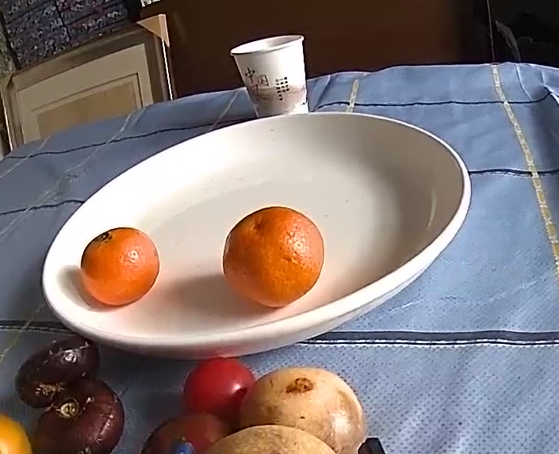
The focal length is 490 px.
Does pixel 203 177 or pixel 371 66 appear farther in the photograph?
pixel 371 66

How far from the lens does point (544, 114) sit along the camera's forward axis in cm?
40.2

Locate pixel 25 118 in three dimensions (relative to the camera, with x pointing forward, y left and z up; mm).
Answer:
(1459, 835, 400)

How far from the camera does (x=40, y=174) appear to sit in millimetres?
561

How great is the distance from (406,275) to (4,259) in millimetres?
348

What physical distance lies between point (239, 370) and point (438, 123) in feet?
1.062

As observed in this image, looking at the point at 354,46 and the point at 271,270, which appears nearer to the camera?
the point at 271,270

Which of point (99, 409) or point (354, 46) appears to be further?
point (354, 46)

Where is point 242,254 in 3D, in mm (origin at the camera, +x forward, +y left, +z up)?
(221, 17, -12)

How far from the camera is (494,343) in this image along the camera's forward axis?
19.6 centimetres

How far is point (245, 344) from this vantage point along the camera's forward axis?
7.20 inches

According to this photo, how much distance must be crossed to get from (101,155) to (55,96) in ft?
3.459

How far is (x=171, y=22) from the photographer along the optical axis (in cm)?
131.0

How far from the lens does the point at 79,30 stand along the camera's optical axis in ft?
4.749

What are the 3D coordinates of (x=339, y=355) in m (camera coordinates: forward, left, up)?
(0.211, -0.027, -0.057)

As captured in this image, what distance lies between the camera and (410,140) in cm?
32.2

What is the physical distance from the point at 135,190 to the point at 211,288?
0.139 metres

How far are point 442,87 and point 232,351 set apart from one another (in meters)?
0.418

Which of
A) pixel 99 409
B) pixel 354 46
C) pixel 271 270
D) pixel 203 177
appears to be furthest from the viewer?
pixel 354 46

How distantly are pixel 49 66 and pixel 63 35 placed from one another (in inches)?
5.46

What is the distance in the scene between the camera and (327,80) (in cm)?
57.1

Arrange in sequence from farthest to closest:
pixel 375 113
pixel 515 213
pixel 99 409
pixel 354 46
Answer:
pixel 354 46
pixel 375 113
pixel 515 213
pixel 99 409

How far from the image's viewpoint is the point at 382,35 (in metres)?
1.186
